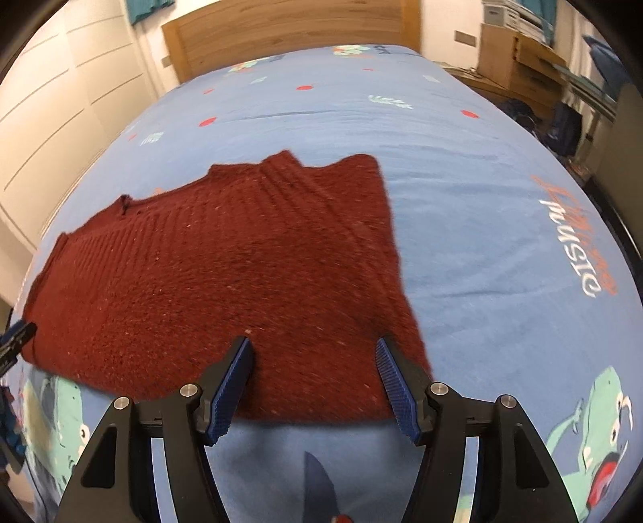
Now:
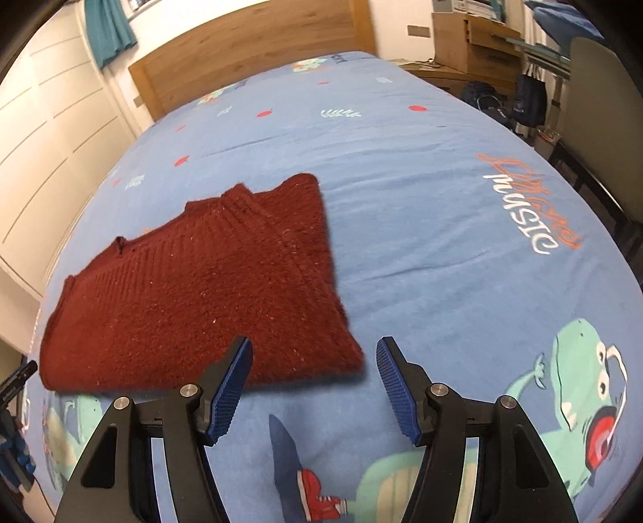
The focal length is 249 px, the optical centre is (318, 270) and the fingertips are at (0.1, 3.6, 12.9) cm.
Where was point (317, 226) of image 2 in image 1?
[387, 221]
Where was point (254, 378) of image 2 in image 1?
[304, 413]
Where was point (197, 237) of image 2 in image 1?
[225, 208]
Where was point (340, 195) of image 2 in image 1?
[401, 189]
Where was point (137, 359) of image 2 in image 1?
[130, 362]
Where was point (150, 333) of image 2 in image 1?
[152, 330]
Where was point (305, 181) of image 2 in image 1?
[368, 164]
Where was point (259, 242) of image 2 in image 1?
[318, 231]
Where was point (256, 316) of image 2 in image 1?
[313, 333]
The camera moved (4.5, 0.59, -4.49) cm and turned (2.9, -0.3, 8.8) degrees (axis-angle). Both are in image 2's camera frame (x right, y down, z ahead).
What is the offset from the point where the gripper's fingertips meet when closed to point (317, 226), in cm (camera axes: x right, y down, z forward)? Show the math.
Same point in image 1: (387, 221)
Lens distortion: small
Without the rotation = (387, 221) rotated by (-2.9, 0.3, -8.8) degrees = (380, 224)
Disparity in x = 380 - 317 = 63 px
Pixels from centre = 380 - 318 = 62 px
Depth = (focal length × move right - pixels from centre × move ahead) / disparity = (249 × 4.5 - 62 × (-4.49)) / 63 = (1120.5 - (-278.38)) / 63 = 1398.88 / 63 = 22.2 cm
Right of the camera = (x - centre x) × depth / focal length = (317 - 318) × 22.2 / 249 = -0.1 cm
Down from the camera = (y - centre y) × depth / focal length = (226 - 270) × 22.2 / 249 = -3.9 cm
Offset = (right, down, depth) - fingertips = (-0.1, -3.9, 22.2) - (0.1, 3.6, 12.9) = (-0.2, -7.5, 9.3) cm
Would closing now pinch that exact spot? no
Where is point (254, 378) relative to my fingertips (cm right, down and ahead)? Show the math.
Same point in image 1: (304, 413)
Lens distortion: too large to triangulate
Estimated depth ≈ 15.8 cm
Right of the camera ≈ -4.5 cm
Down from the camera ≈ 7.5 cm
Offset = (right, down, depth) - fingertips = (-4.5, 7.5, 15.8) - (0.1, 3.6, 12.9) = (-4.6, 3.9, 2.9) cm
Would closing now pinch that exact spot? no
